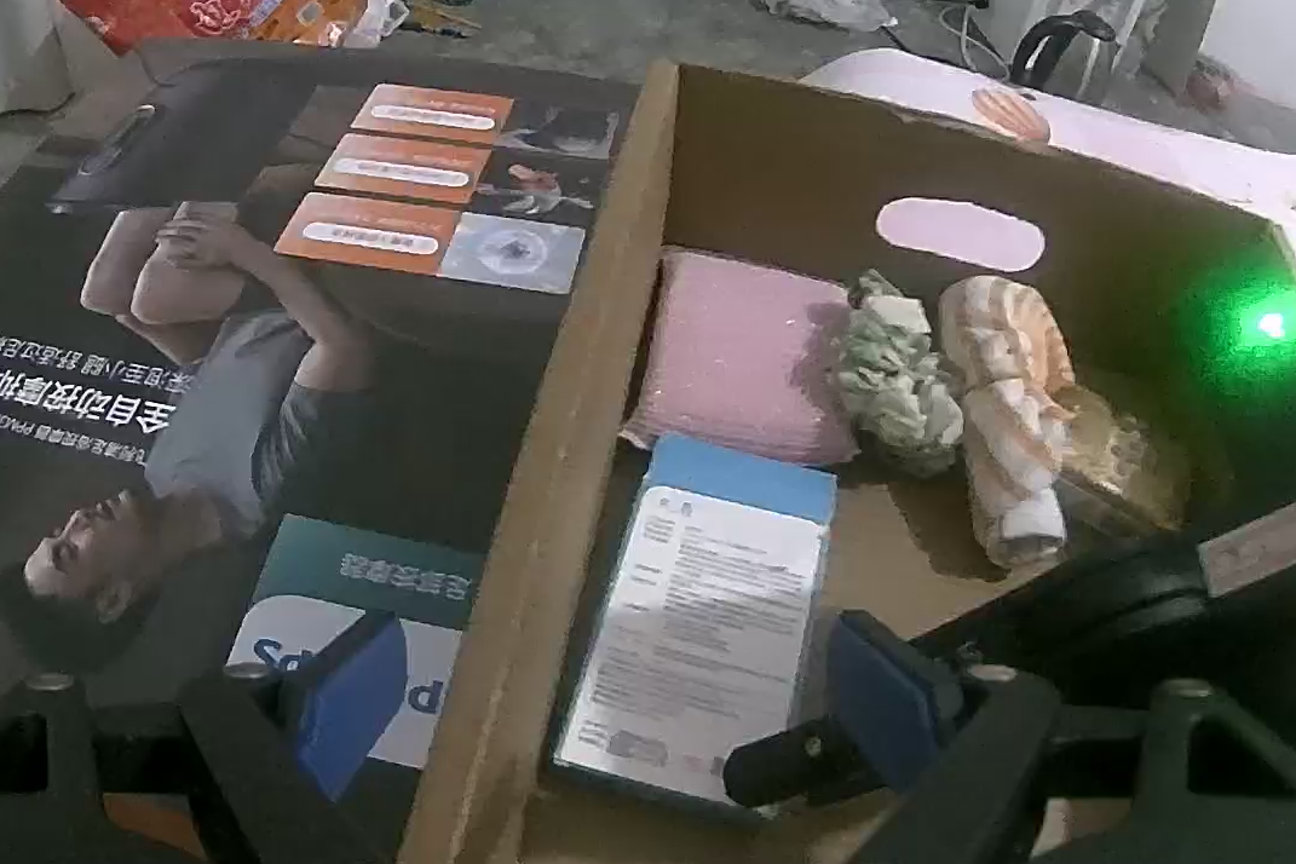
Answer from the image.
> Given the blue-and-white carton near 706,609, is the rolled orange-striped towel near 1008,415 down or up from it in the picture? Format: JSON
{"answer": "up"}
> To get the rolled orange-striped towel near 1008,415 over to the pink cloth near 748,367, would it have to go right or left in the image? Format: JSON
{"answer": "left"}
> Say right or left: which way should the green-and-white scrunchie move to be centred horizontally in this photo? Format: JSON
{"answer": "left"}
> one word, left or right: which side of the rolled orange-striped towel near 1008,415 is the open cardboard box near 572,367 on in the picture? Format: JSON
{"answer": "left"}
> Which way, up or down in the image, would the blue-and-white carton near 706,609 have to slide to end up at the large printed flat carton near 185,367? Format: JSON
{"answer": "up"}
